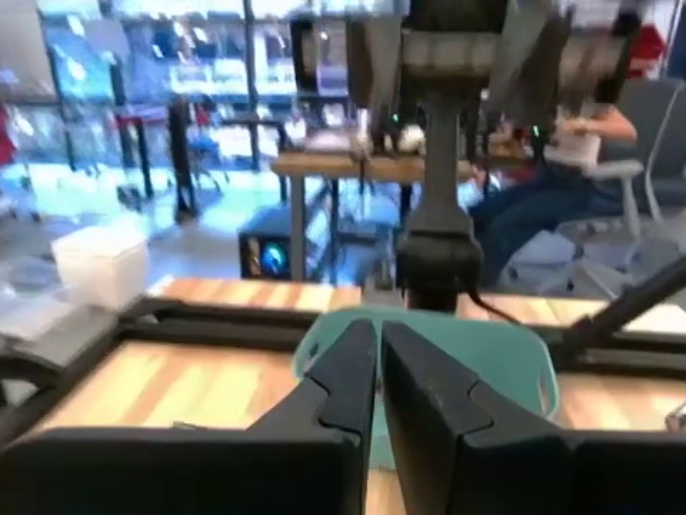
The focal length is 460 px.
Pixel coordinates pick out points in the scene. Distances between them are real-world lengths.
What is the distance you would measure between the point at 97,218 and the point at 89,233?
52.32 inches

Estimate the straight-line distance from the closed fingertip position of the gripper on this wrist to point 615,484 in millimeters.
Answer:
75

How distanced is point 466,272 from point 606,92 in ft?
0.790

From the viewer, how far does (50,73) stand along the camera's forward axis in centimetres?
414.2

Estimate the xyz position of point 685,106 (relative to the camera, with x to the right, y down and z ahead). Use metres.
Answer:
(1.688, -0.743, 2.285)

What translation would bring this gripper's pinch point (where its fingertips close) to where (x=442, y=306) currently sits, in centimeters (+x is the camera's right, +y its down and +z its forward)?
(9.9, 3.3, 39.3)

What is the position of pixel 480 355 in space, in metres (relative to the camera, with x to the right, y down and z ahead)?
(0.133, 0.094, 0.445)

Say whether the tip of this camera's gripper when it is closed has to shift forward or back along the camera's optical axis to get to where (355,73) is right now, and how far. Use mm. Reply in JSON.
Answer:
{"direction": "forward", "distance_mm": 151}

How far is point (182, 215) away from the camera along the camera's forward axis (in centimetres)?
395.9

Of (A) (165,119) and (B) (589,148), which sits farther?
(A) (165,119)

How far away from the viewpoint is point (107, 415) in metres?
0.427

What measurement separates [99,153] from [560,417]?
4843 millimetres

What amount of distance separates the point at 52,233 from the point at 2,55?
186.5 cm

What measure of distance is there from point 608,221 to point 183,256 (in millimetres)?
2505

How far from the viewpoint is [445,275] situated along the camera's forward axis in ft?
1.548

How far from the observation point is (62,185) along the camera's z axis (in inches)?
176.98

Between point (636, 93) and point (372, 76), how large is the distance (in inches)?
100.32

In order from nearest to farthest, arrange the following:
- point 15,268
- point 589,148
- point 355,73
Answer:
point 355,73
point 589,148
point 15,268

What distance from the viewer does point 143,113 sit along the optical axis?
13.243ft

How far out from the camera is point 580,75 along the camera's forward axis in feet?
0.827

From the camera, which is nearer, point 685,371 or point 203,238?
point 685,371

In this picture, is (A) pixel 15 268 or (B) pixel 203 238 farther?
(B) pixel 203 238

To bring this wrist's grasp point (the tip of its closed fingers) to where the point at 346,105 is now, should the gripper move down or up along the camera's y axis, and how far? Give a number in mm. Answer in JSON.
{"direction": "up", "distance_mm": 110}

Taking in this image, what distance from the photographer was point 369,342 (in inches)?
3.51

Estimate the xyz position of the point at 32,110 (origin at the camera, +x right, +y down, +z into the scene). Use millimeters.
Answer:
(-2887, -1359, 4228)

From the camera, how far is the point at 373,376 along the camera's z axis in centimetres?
7.6

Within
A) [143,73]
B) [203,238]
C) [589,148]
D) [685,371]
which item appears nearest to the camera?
[685,371]
